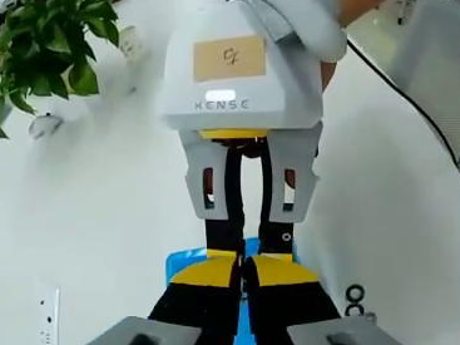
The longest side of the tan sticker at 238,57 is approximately 2.5 cm.
